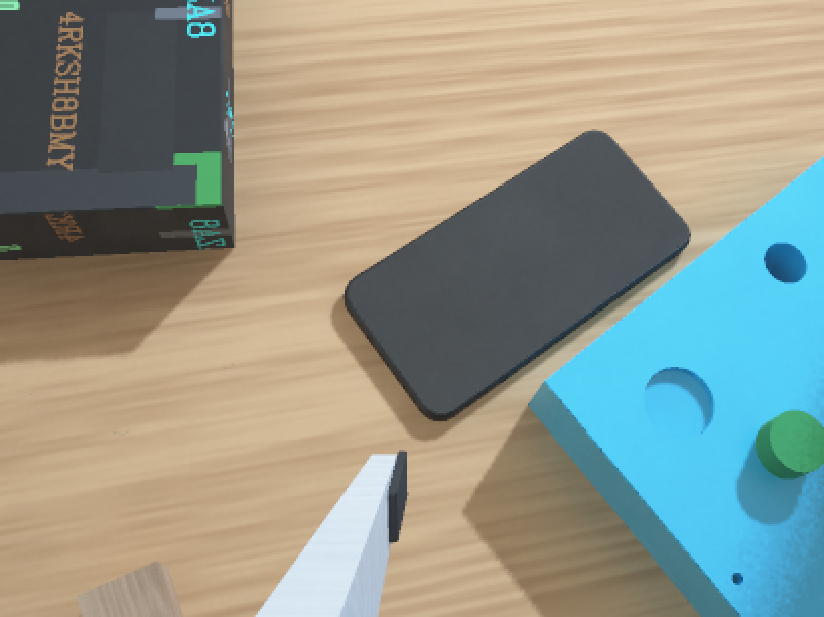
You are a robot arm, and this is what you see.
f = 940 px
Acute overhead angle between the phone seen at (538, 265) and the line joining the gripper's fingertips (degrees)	37 deg
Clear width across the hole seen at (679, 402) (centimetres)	3 cm
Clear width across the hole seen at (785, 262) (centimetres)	2 cm
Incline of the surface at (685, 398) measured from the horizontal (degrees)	0 deg
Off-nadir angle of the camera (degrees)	20 deg
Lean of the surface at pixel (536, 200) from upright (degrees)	90 deg
